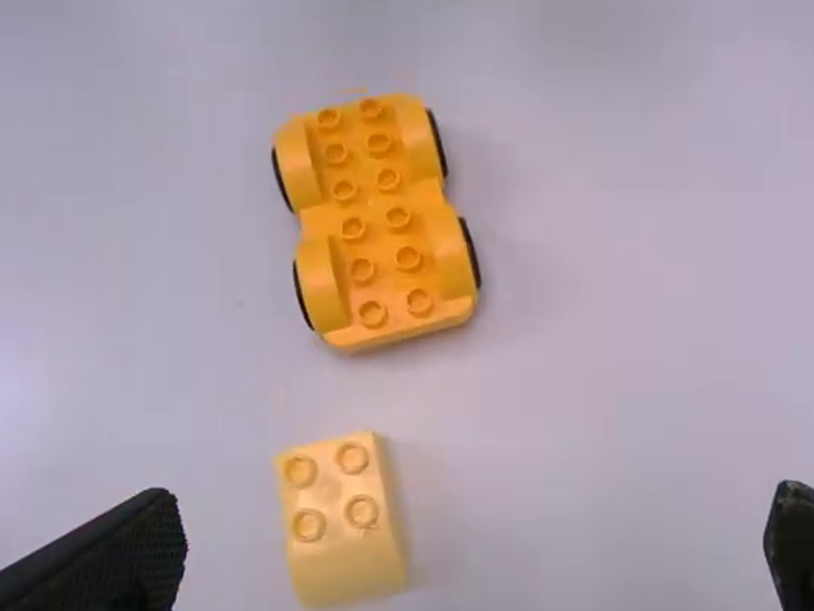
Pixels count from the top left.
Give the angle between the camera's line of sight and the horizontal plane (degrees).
Approximately 69°

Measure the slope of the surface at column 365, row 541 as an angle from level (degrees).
Approximately 11°

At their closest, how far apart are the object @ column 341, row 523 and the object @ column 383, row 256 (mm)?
Approximately 27 mm

